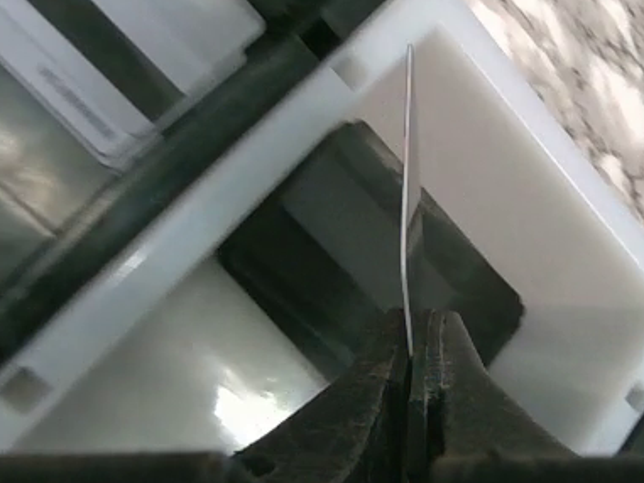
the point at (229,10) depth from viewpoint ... 226 mm.
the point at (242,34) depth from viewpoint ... 228 mm.
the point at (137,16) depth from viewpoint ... 218 mm.
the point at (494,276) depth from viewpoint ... 231 mm.
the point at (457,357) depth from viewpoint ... 112 mm.
